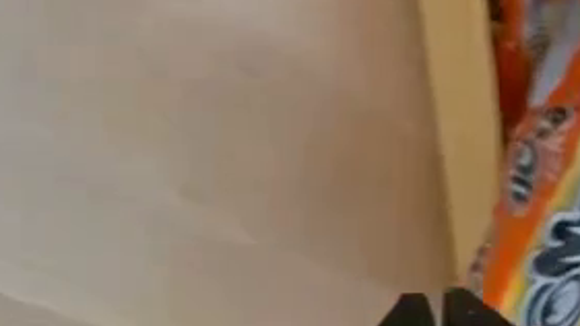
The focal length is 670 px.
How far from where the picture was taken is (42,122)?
180 millimetres

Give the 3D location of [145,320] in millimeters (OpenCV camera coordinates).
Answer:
(-42, 46, 199)

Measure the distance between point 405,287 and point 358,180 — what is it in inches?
1.65

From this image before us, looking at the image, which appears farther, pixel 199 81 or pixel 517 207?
pixel 199 81

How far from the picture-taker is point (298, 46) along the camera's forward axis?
7.54 inches

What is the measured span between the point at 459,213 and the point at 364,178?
0.104 ft

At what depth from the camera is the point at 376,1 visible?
194 mm

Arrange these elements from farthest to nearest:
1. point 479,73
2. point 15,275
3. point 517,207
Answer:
point 15,275 > point 479,73 > point 517,207

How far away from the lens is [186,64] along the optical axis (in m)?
0.18

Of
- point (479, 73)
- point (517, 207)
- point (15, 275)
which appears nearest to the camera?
point (517, 207)

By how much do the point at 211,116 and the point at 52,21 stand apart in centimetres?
4.5

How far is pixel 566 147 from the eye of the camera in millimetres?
133

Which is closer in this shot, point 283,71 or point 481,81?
point 481,81

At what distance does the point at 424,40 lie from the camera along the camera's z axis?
200 millimetres

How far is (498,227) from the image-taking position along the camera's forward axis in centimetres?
13.9

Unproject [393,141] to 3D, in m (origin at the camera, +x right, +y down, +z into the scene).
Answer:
(0.032, -0.006, 0.205)

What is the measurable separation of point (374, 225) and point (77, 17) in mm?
102

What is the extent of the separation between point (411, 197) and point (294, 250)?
1.62 inches

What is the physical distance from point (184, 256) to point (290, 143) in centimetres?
4.5

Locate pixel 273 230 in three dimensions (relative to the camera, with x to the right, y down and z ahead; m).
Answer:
(-0.004, 0.020, 0.202)

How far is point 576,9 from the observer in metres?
0.14

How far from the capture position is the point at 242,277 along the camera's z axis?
20.3 cm

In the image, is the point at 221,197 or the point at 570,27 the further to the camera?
the point at 221,197
